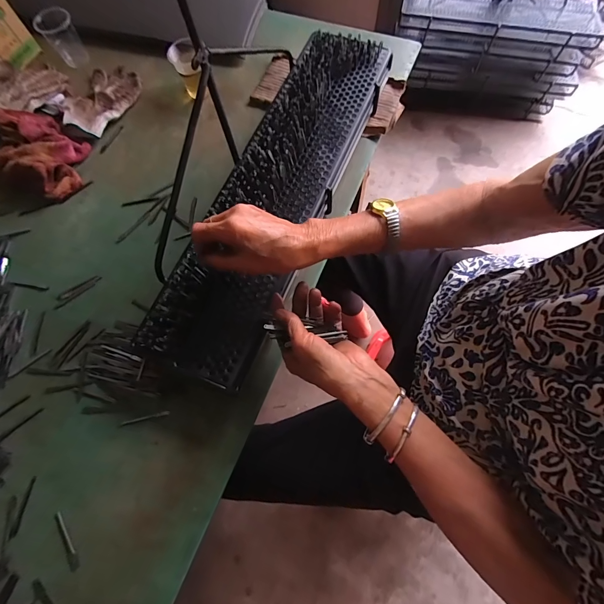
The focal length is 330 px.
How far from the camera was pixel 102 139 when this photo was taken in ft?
1.994

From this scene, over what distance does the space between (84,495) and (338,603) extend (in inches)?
31.37

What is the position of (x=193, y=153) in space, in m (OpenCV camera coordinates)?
(-0.188, -0.258, 0.568)

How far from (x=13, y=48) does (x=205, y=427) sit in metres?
0.844

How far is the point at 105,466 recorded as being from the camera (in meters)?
0.419

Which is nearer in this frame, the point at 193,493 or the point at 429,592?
the point at 193,493

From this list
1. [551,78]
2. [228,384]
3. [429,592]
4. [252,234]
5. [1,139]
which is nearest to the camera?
[252,234]

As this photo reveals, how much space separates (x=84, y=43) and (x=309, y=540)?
1.307m

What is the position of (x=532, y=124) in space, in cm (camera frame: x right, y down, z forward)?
(96.2, -74.0, 136.6)

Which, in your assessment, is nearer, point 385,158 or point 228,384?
point 228,384

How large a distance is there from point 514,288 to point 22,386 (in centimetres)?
63.7

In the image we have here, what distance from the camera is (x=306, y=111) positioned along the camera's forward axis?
496 mm

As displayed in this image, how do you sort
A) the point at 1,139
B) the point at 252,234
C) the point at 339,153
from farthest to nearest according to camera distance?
the point at 1,139 > the point at 339,153 > the point at 252,234

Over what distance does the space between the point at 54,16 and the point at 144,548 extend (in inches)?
35.89

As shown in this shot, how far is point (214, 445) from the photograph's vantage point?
424mm

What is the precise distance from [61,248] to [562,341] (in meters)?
0.667

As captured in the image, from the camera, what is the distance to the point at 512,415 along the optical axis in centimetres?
29.6

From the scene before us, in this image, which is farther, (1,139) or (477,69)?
(477,69)

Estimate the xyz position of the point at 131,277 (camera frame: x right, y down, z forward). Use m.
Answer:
(-0.267, -0.039, 0.512)

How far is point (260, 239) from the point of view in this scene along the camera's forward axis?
1.083 feet

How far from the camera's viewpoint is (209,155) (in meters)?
0.576

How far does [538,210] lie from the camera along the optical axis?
308mm

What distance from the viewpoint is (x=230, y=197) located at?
45.3 centimetres
